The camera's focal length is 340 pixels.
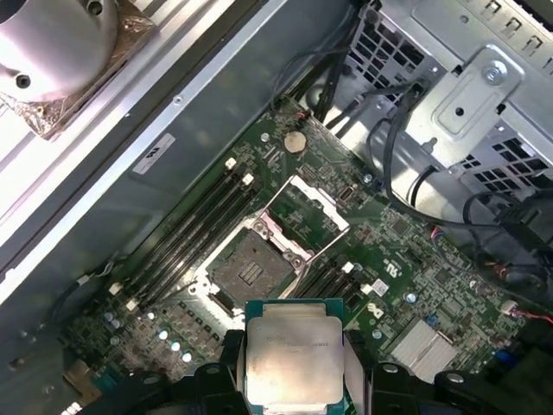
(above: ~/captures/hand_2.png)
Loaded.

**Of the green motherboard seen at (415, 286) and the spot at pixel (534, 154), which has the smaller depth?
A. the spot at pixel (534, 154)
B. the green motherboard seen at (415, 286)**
A.

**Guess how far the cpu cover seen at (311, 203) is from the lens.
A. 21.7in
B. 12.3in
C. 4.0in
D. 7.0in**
B.

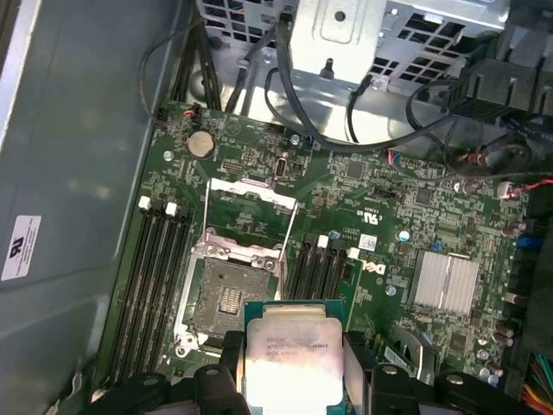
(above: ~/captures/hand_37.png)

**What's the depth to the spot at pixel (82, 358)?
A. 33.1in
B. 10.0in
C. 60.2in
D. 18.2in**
B.

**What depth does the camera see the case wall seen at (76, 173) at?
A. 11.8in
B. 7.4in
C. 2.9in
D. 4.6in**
B.

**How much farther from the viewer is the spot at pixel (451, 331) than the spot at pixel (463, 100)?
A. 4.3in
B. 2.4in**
B.

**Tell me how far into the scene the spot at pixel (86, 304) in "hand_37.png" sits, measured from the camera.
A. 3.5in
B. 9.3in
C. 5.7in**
B.

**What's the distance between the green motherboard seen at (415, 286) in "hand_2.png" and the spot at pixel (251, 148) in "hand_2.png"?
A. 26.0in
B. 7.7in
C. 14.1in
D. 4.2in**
B.

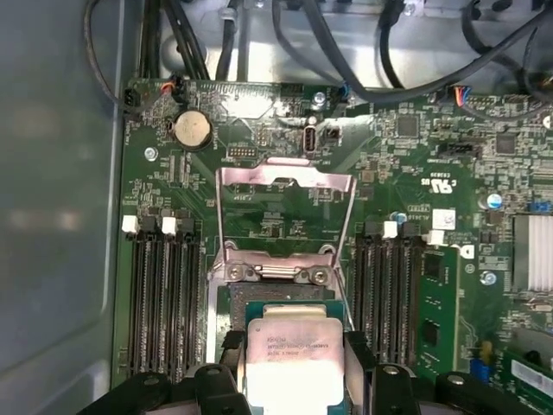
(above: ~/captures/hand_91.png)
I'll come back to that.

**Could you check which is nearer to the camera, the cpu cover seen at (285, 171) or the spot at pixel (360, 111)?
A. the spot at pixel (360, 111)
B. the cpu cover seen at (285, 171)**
B.

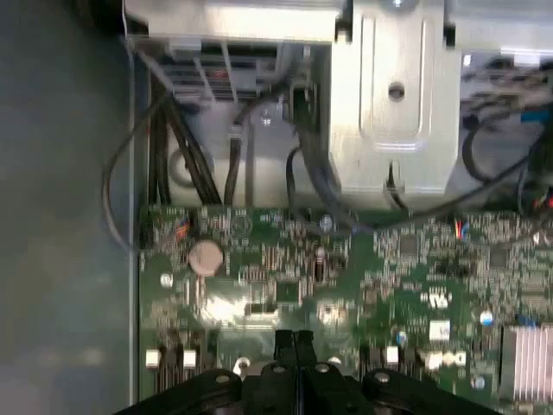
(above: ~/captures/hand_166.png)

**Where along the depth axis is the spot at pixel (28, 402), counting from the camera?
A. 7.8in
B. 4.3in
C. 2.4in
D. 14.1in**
B.

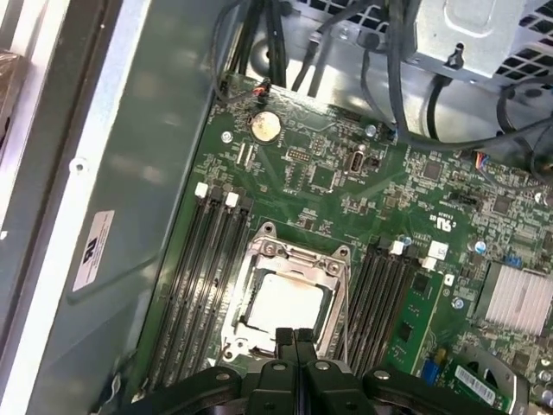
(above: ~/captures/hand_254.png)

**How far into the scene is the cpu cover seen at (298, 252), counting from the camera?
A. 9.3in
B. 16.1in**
A.

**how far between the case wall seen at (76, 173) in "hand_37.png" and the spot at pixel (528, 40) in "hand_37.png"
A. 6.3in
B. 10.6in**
B.

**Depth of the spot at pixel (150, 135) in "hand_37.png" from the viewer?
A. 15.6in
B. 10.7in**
B.

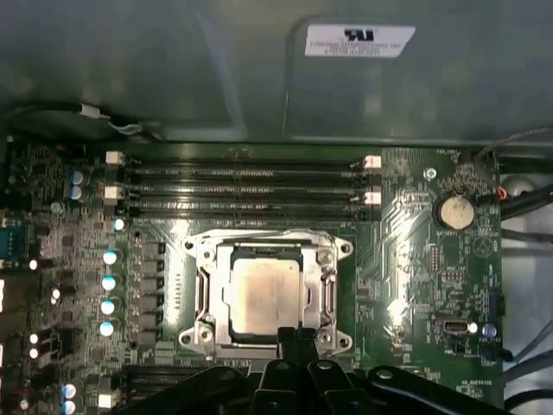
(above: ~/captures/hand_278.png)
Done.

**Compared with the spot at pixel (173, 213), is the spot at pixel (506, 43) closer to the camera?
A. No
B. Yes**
B.

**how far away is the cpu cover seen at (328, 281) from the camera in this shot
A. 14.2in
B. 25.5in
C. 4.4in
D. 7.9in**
D.

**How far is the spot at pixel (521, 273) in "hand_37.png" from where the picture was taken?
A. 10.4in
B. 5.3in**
A.

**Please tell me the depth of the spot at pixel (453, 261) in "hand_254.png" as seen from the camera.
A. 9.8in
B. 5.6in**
A.

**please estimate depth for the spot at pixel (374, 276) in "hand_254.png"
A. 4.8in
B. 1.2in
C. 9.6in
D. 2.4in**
C.

